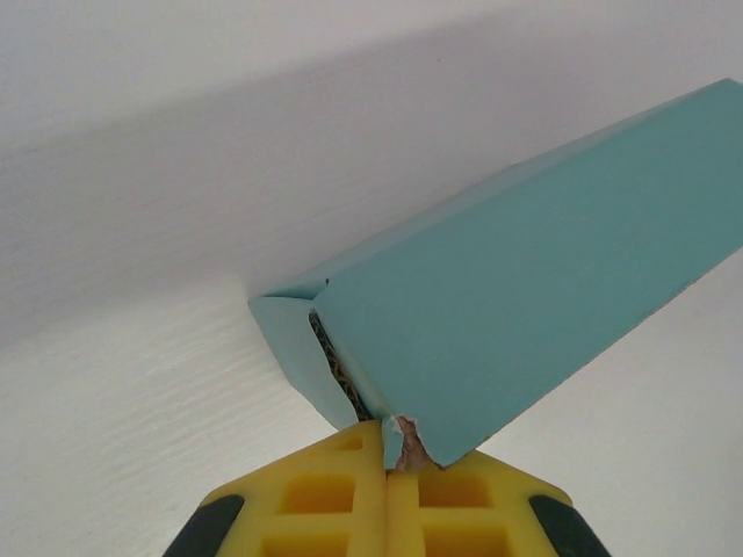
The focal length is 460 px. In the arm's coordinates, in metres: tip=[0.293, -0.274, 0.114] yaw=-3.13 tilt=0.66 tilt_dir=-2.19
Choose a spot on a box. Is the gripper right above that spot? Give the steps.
Box: pixel (523, 315)
Spot straight below the gripper: (273, 378)
Error right in the picture ≈ 0.017 m
Error up in the picture ≈ 0.028 m
Picture right, in the arm's axes = (cos(yaw), sin(yaw)) = (cos(-3.13), sin(-3.13)) = (-1.000, -0.012)
Picture up, in the arm's axes = (-sin(yaw), cos(yaw)) = (0.012, -1.000)
Move = error right × picture right + error up × picture up = 0.017 × (-1.000, -0.012) + 0.028 × (0.012, -1.000) = (-0.017, -0.028) m
Goal = tip + move = (0.293, -0.274) + (-0.017, -0.028) = (0.276, -0.302) m
Length of the move = √((-0.017)² + (-0.028)²) = 0.033 m
Lined up (within 0.02 m)? 0.033 ≥ 0.02, so no
